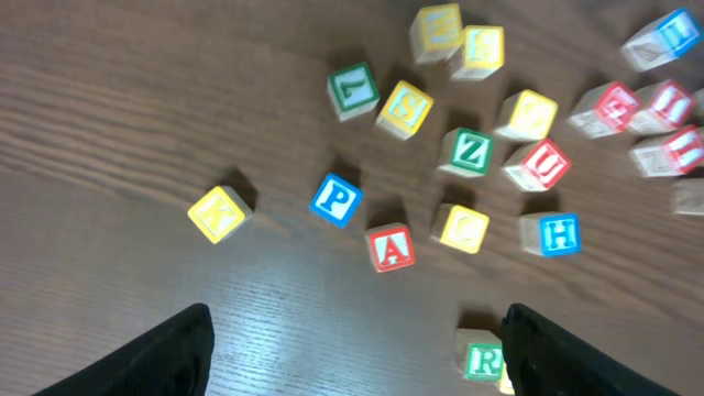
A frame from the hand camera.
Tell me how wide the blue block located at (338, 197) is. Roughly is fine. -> 3 centimeters
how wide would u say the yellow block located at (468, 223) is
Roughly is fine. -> 3 centimeters
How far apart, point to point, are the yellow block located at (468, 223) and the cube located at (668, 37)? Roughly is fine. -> 22 centimeters
